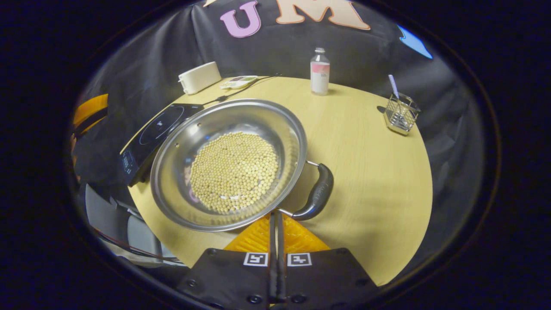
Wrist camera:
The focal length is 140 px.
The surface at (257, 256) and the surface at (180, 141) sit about 11.3in from each other.
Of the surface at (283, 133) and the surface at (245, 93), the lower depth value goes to the surface at (283, 133).
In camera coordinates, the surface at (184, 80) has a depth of 18.2in.
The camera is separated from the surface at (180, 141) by 9.6in.
